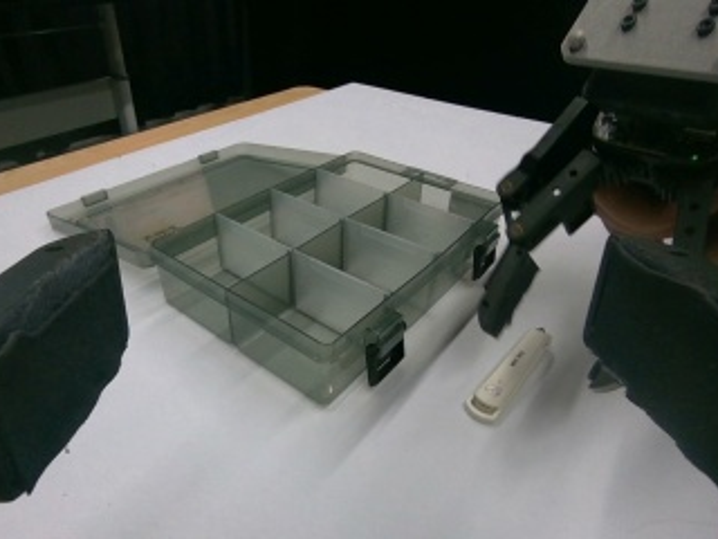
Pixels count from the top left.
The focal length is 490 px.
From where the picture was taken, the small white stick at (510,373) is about 258 millimeters away.
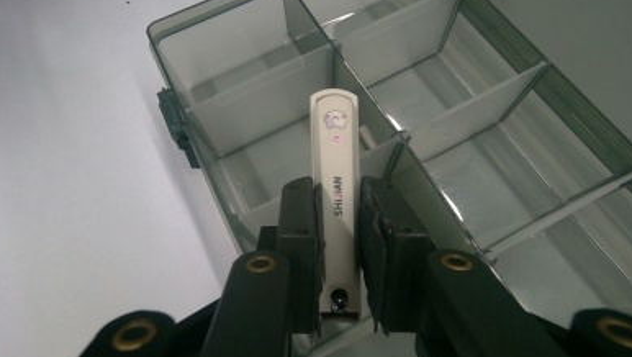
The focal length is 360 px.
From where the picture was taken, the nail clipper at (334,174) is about 88 millimeters away.
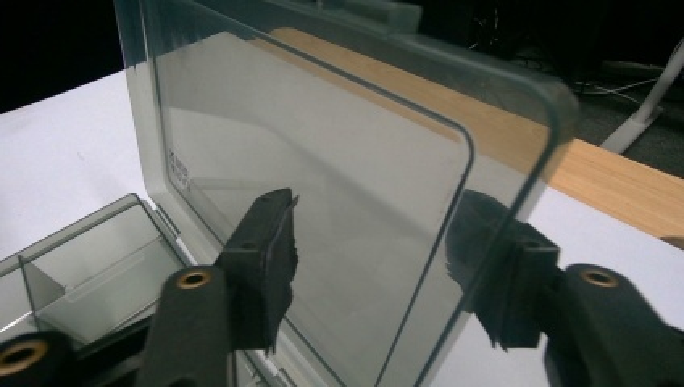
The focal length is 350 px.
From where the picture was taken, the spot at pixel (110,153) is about 316 millimeters away.
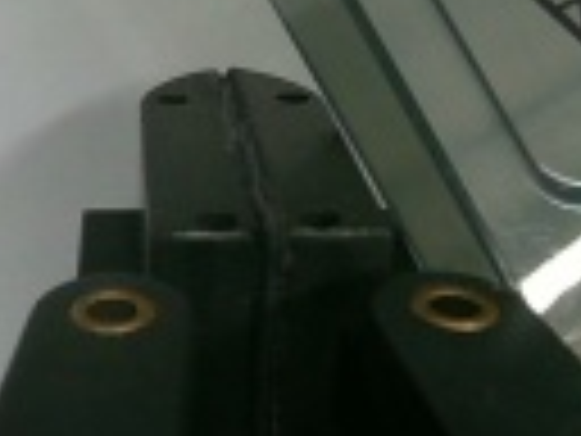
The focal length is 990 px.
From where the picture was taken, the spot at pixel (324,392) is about 87 millimeters away.
